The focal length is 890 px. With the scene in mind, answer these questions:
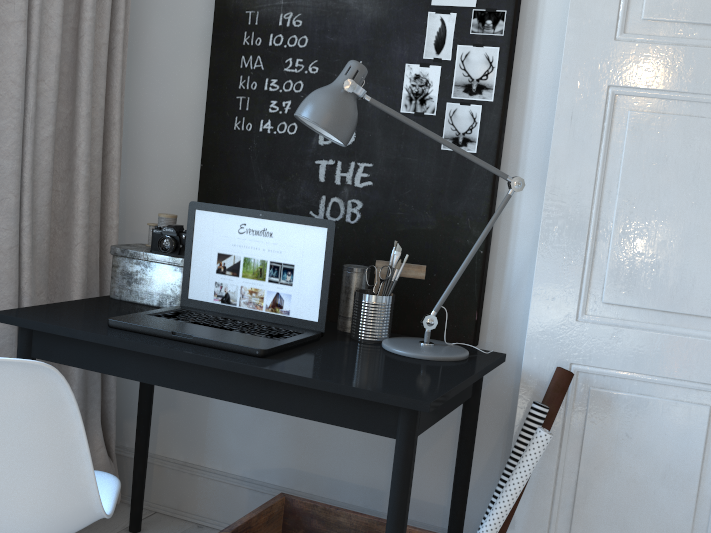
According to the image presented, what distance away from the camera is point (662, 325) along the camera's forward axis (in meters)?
2.23

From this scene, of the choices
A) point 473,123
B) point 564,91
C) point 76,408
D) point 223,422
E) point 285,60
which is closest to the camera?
point 76,408

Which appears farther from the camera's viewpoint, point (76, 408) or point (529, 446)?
point (529, 446)

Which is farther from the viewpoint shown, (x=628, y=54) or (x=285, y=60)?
(x=285, y=60)

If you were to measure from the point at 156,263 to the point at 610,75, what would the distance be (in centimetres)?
133

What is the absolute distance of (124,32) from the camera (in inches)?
112

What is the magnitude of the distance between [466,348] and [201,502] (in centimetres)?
112

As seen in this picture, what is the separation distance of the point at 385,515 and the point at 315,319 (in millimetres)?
749

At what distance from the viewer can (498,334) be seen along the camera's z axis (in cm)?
253

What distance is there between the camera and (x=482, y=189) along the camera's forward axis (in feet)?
8.08

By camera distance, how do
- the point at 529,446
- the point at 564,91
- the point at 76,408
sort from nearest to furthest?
1. the point at 76,408
2. the point at 529,446
3. the point at 564,91

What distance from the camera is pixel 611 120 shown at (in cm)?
222

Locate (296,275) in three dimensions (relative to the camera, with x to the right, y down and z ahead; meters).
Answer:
(-0.15, 0.02, 2.34)

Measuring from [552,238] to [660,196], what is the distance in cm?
29

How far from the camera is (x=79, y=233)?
2.68m

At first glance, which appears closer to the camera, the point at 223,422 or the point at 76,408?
the point at 76,408

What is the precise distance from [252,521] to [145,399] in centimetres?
63

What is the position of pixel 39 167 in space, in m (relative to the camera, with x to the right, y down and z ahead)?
(-0.91, -0.28, 2.59)

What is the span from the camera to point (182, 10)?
2875 millimetres

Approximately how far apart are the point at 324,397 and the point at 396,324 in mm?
673

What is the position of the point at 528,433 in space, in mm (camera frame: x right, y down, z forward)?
(429, 415, 2182)

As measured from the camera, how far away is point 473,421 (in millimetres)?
2353

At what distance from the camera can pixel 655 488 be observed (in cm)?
226
